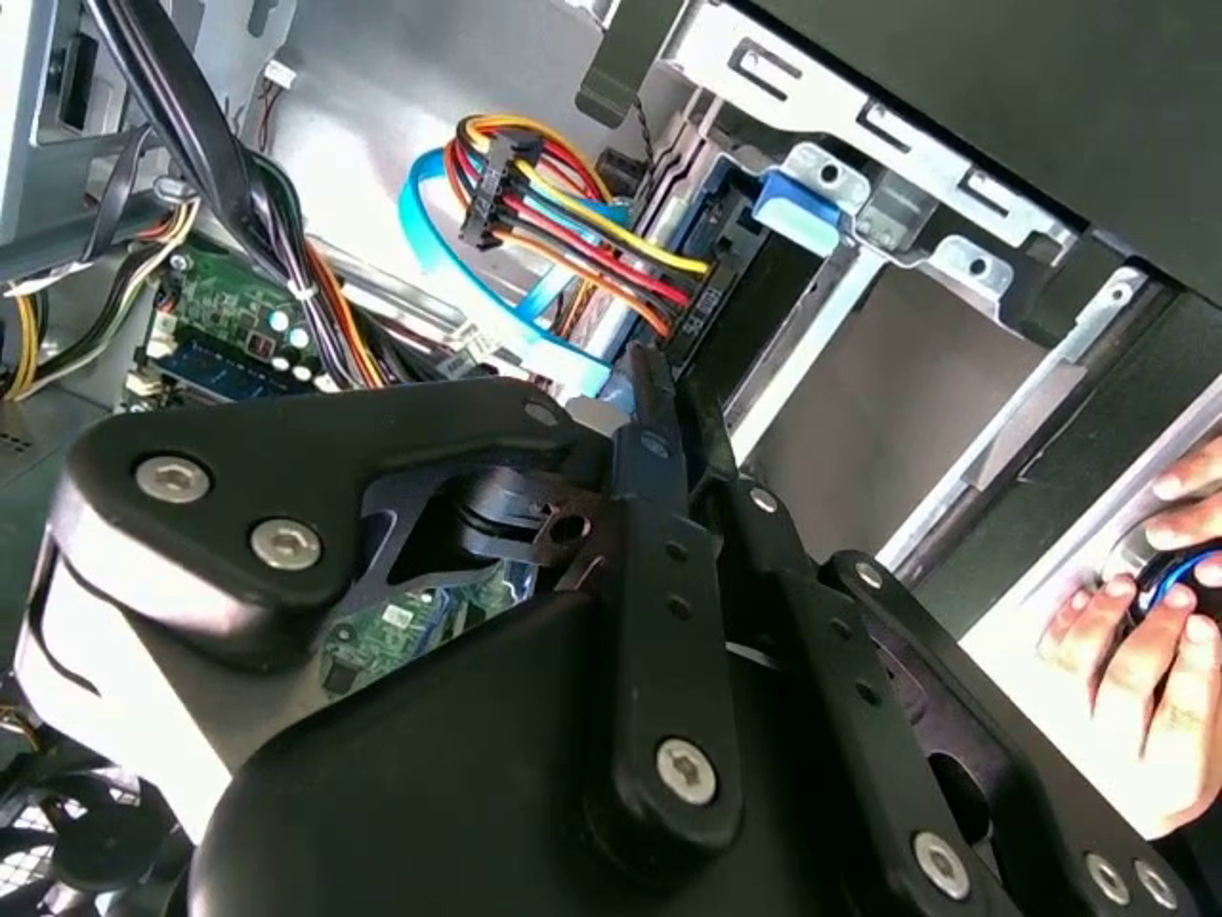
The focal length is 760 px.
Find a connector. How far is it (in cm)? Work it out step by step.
Pixel: (510, 148)
Opposite edges: (475, 245), (523, 132)
Apparent span = √((523 - 475)² + (245 - 132)²) = 123 px
Real span ≈ 2.4 cm
Distance = focal length · real span / apparent span = 760 · 2.4 / 123 = 14.8 cm
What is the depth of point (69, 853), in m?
0.305
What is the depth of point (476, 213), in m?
0.154
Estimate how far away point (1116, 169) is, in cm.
12.6
